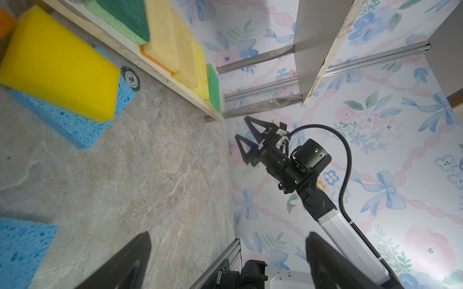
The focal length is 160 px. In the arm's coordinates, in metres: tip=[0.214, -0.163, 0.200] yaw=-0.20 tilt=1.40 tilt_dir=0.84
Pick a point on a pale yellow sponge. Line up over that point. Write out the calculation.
Pale yellow sponge: at (185, 75)
Spot straight below the gripper: (33, 248)
Error right in the picture ≈ 0.071 m
Error up in the picture ≈ 0.286 m
Picture right, in the arm's axes = (cos(yaw), sin(yaw)) = (cos(-0.20), sin(-0.20)) = (0.980, -0.199)
Picture up, in the arm's axes = (-sin(yaw), cos(yaw)) = (0.199, 0.980)
Move = error right · picture right + error up · picture up = 0.071 · (0.980, -0.199) + 0.286 · (0.199, 0.980) = (0.126, 0.266) m
Goal = tip + move = (0.214, -0.163) + (0.126, 0.266) = (0.340, 0.103) m
Distance to move = √(0.126² + 0.266²) = 0.294 m
Lined up before the move (within 0.02 m)? 0.294 ≥ 0.02, so no
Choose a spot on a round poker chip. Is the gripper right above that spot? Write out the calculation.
Round poker chip: at (127, 72)
Spot straight below the gripper: (33, 248)
Error right in the picture ≈ 0.012 m
Error up in the picture ≈ 0.248 m
Picture right, in the arm's axes = (cos(yaw), sin(yaw)) = (cos(-0.20), sin(-0.20)) = (0.980, -0.199)
Picture up, in the arm's axes = (-sin(yaw), cos(yaw)) = (0.199, 0.980)
Move = error right · picture right + error up · picture up = 0.012 · (0.980, -0.199) + 0.248 · (0.199, 0.980) = (0.061, 0.241) m
Goal = tip + move = (0.214, -0.163) + (0.061, 0.241) = (0.275, 0.078) m
Distance to move = √(0.061² + 0.241²) = 0.249 m
Lined up (within 0.02 m)? 0.249 ≥ 0.02, so no
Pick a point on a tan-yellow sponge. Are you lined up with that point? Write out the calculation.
Tan-yellow sponge: at (201, 90)
Spot straight below the gripper: (33, 248)
Error right in the picture ≈ 0.145 m
Error up in the picture ≈ 0.327 m
Picture right, in the arm's axes = (cos(yaw), sin(yaw)) = (cos(-0.20), sin(-0.20)) = (0.980, -0.199)
Picture up, in the arm's axes = (-sin(yaw), cos(yaw)) = (0.199, 0.980)
Move = error right · picture right + error up · picture up = 0.145 · (0.980, -0.199) + 0.327 · (0.199, 0.980) = (0.207, 0.292) m
Goal = tip + move = (0.214, -0.163) + (0.207, 0.292) = (0.421, 0.129) m
Distance to move = √(0.207² + 0.292²) = 0.358 m
Lined up (within 0.02 m)? 0.358 ≥ 0.02, so no
